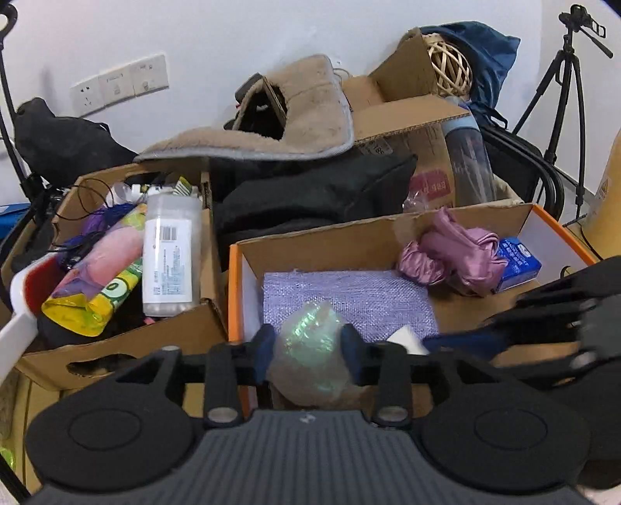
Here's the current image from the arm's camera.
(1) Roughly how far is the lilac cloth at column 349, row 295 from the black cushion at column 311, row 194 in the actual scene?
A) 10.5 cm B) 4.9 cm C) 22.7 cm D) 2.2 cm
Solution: A
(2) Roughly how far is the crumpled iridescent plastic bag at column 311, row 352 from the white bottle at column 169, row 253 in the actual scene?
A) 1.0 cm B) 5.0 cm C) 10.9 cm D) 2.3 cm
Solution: C
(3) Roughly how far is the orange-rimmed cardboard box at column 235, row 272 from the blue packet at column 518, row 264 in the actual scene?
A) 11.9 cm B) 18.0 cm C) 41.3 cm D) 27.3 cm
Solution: D
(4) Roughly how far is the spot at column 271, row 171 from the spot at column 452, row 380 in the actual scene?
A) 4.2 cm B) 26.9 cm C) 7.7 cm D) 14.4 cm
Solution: B
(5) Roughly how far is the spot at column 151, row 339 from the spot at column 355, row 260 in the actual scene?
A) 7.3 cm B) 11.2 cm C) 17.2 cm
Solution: C
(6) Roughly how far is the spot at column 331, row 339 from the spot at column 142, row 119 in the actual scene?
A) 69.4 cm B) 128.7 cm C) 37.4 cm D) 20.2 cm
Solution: A
